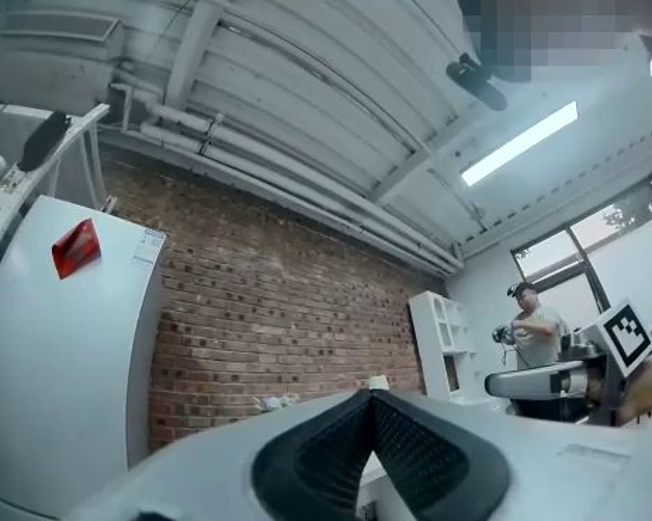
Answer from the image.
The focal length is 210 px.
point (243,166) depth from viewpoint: 1.47 m
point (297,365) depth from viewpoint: 1.23 m
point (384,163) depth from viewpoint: 1.89 m
